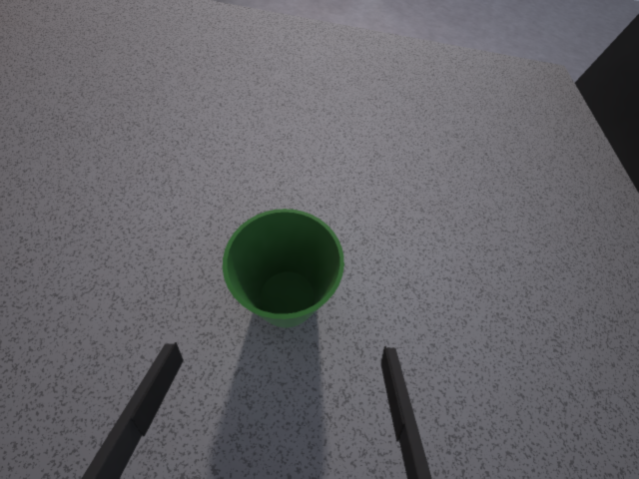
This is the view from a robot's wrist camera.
Prompt: Horizontally speaking, is the surface at (21, 209) right of the tool tip?
a) No
b) Yes
Response: a) No

Prompt: What's nearer the fingertips, the surface at (108, 386) or the surface at (242, 137)?
a) the surface at (108, 386)
b) the surface at (242, 137)
Response: a) the surface at (108, 386)

Prompt: my fingertips and the cup: how far apart?
a) 1.8 inches
b) 5.8 inches
c) 2.7 inches
d) 3.9 inches
Response: b) 5.8 inches

Prompt: fingertips to the surface at (21, 209), forward component along the approach axis only?
a) 10.8 inches
b) 7.1 inches
Response: b) 7.1 inches

